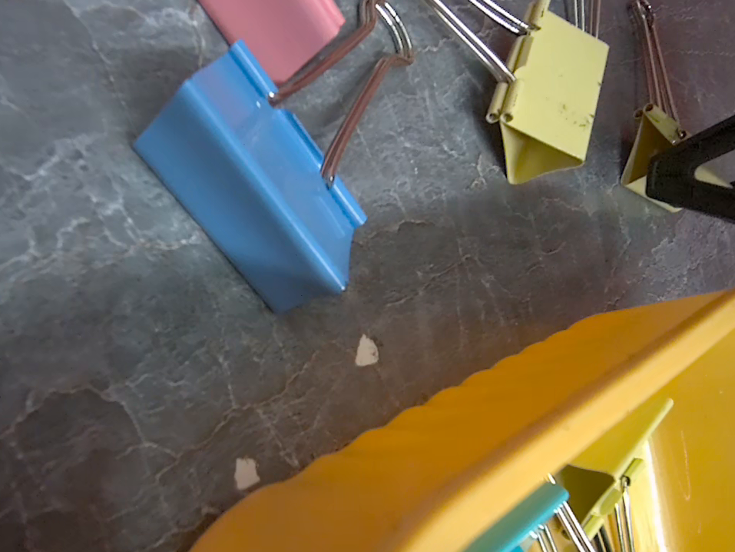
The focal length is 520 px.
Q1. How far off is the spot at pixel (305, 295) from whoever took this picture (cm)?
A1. 11.9 cm

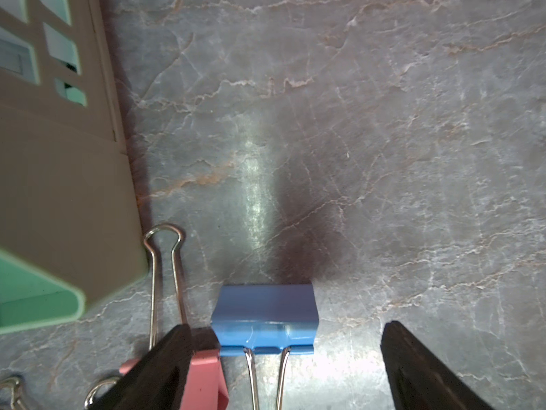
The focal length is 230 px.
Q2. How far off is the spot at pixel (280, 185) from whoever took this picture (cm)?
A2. 12.8 cm

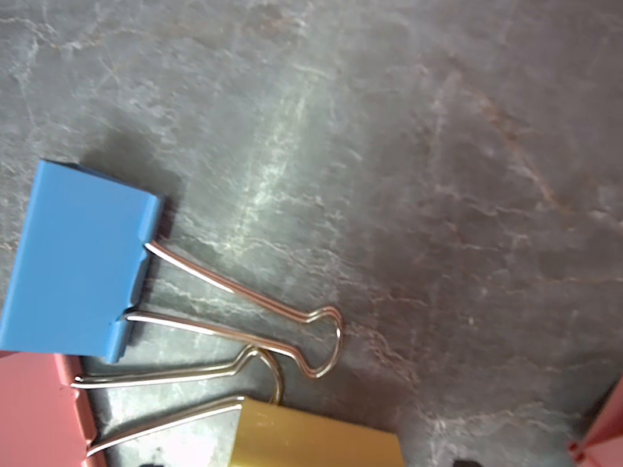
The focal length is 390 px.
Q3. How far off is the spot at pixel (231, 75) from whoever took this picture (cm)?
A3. 12.3 cm

